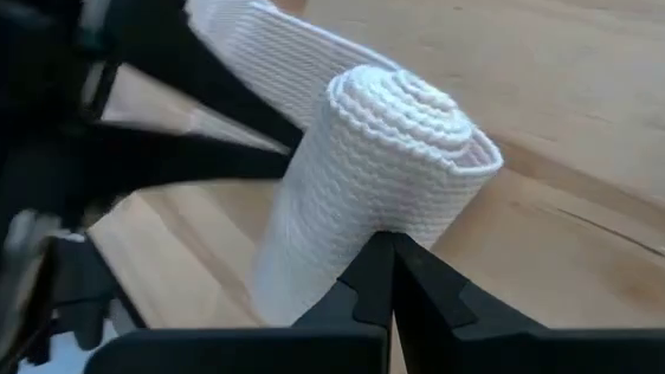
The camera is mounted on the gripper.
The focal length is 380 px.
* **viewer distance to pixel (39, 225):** 4.3 in
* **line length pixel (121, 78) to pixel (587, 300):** 15.0 in
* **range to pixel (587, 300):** 4.1 in
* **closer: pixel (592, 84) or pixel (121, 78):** pixel (592, 84)
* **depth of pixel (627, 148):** 3.8 in
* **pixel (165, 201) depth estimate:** 11.6 in
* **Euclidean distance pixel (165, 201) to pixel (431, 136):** 9.9 in
